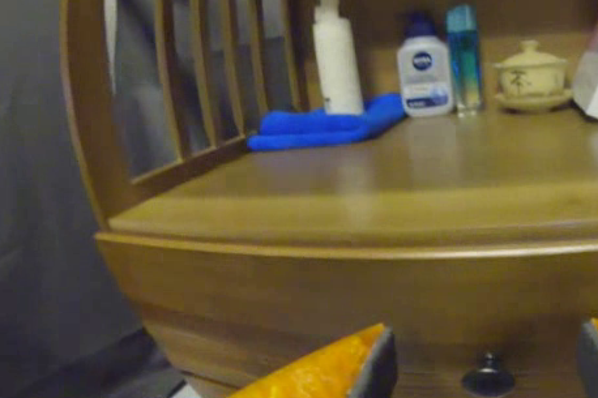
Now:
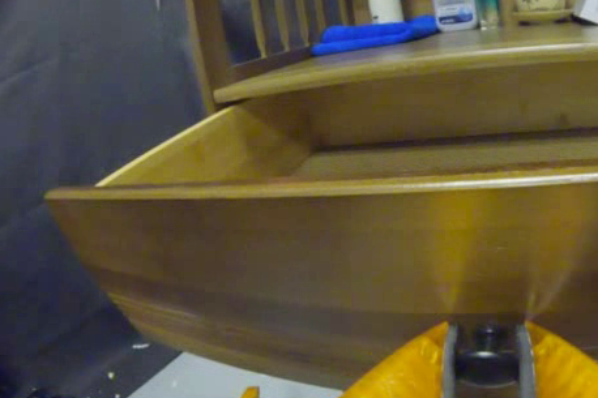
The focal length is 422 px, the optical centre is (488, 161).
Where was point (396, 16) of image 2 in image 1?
[351, 100]
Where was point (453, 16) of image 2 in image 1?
[424, 98]
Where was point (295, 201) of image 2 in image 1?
moved
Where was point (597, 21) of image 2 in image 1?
out of view
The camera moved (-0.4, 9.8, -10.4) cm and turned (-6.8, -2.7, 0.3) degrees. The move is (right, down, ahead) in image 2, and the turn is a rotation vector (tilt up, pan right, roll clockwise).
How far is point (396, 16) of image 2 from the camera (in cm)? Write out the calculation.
In image 1: (351, 100)
Lens distortion: too large to triangulate
Depth by eye ≈ 55.0 cm
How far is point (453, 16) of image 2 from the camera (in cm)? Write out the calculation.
In image 1: (424, 98)
Lens distortion: too large to triangulate
Depth by eye ≈ 57.4 cm
